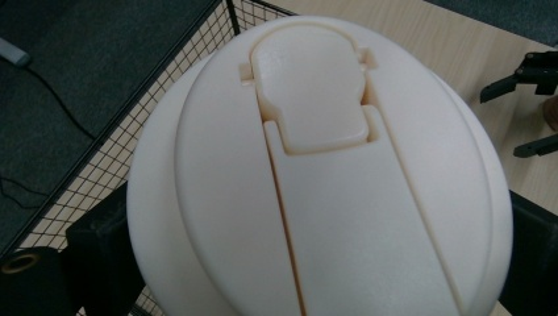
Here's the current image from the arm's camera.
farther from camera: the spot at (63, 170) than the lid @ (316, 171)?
yep

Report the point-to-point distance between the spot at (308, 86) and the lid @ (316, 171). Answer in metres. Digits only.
0.022

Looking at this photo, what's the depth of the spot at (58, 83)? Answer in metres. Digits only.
1.171

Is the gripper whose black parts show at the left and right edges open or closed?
Open, parts spread apart

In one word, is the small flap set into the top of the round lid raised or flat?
Flat

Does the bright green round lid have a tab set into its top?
Yes, but the lid is white.

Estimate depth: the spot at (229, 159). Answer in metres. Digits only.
0.063

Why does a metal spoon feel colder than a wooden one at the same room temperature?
Metal conducts heat away from your hand faster than wood does.

